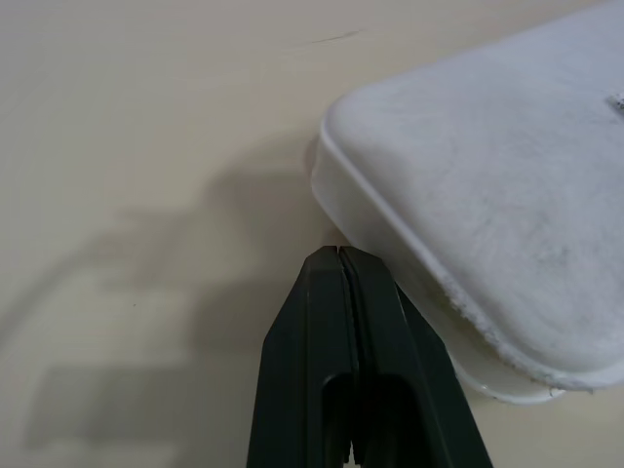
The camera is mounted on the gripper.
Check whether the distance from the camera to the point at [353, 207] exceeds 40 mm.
Yes.

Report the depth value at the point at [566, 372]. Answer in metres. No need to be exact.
0.06 m.

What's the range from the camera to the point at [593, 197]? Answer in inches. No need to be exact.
3 in.

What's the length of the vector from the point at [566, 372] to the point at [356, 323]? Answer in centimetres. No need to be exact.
4 cm.

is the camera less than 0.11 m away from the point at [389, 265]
Yes.

